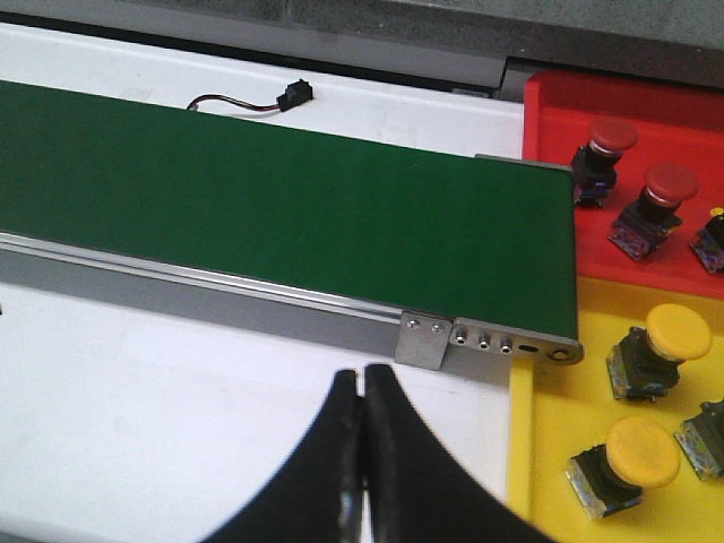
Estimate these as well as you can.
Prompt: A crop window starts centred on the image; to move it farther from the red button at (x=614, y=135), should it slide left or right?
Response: left

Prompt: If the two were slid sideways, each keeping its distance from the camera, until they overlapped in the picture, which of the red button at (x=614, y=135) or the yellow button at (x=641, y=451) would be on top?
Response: the yellow button

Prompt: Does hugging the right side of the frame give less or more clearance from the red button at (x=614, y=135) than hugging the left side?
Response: less

